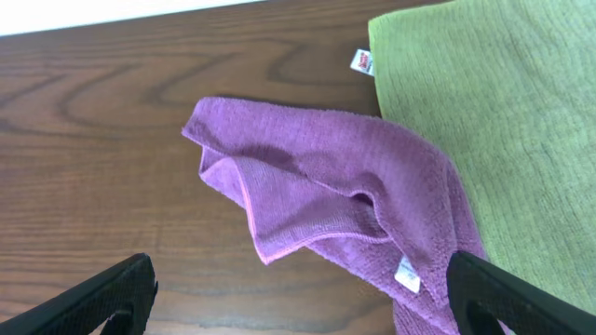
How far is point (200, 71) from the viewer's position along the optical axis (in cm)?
32.6

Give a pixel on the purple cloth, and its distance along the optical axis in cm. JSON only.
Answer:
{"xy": [325, 186], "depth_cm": 26.0}

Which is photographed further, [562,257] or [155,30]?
[155,30]

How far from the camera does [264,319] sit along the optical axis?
0.257m

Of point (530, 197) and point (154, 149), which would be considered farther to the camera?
point (154, 149)

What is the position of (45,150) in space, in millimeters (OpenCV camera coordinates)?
(-272, -17, 325)

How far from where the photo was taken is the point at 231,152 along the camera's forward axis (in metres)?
0.286

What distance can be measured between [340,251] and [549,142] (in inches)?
7.97

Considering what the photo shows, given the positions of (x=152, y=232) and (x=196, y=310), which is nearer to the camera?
(x=196, y=310)

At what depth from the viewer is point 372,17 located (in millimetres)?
318

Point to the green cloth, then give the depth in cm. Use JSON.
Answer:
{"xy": [504, 121], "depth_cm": 26.5}

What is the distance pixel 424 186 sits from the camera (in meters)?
0.216

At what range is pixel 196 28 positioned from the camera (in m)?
0.341

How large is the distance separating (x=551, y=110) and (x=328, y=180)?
20.6 centimetres

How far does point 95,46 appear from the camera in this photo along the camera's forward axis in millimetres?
352

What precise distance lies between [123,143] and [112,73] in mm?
89

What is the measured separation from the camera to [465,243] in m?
0.207

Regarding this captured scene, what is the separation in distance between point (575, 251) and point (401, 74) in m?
0.199

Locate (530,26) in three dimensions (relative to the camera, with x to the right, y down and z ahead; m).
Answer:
(0.221, -0.131, 0.281)
